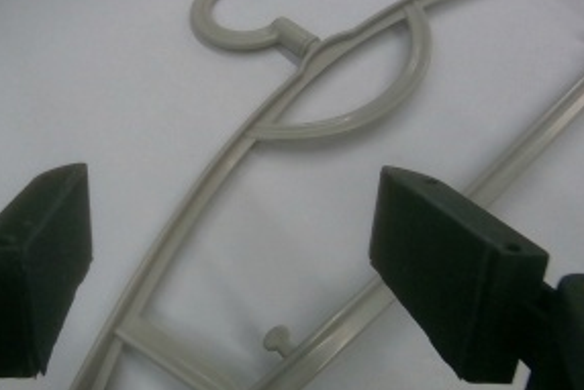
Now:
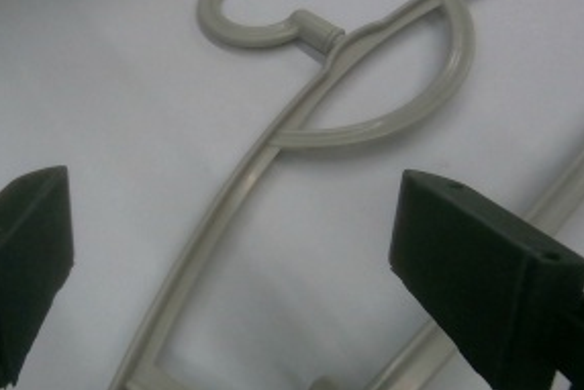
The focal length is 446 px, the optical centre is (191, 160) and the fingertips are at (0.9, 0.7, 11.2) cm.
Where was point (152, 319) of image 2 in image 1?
[138, 279]
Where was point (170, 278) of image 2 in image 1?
[155, 246]
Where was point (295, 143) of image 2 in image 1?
[269, 136]
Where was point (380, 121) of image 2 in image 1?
[347, 117]
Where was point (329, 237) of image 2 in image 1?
[295, 216]
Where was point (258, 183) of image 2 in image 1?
[235, 168]
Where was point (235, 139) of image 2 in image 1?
[218, 131]
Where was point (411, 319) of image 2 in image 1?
[356, 283]
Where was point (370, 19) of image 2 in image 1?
[342, 28]
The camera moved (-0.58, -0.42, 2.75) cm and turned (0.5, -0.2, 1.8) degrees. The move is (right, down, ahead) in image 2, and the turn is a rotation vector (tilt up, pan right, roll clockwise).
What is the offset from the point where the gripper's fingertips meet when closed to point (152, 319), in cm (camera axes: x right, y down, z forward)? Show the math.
Match in image 1: (138, 279)
Lens distortion: small
Corrected for the turn = (138, 279) rotated by (-0.5, 0.2, -1.8) degrees = (143, 285)
Shift in y = 285 - 319 = -34 px
Pixels from centre = 285 - 160 = 125 px
Depth = (focal length * move down - pixels from centre * move ahead) / shift = (446 * (-0.42) - 125 * 2.75) / (-34) = (-187.32 - 343.75) / (-34) = -531.07 / (-34) = 15.6 cm
Right of the camera = (x - centre x) * depth / focal length = (152 - 191) * 15.6 / 446 = -1.4 cm
Down from the camera = (y - centre y) * depth / focal length = (319 - 160) * 15.6 / 446 = 5.6 cm
Offset = (right, down, depth) - fingertips = (-1.4, 5.6, 15.6) - (0.9, 0.7, 11.2) = (-2.3, 4.9, 4.4) cm
Would the fingertips close on that exact spot? no
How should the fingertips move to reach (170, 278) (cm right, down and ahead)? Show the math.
Match in image 1: (155, 246)
Lens distortion: small
Corrected for the turn = (155, 246) rotated by (-0.5, 0.2, -1.8) degrees = (159, 251)
Shift in y = 251 - 278 = -27 px
Pixels from centre = 251 - 160 = 91 px
Depth = (focal length * move down - pixels from centre * move ahead) / shift = (446 * (-0.42) - 91 * 2.75) / (-27) = (-187.32 - 250.25) / (-27) = -437.57 / (-27) = 16.2 cm
Right of the camera = (x - centre x) * depth / focal length = (170 - 191) * 16.2 / 446 = -0.8 cm
Down from the camera = (y - centre y) * depth / focal length = (278 - 160) * 16.2 / 446 = 4.3 cm
Offset = (right, down, depth) - fingertips = (-0.8, 4.3, 16.2) - (0.9, 0.7, 11.2) = (-1.7, 3.6, 5.0) cm
Would the fingertips close on that exact spot? no
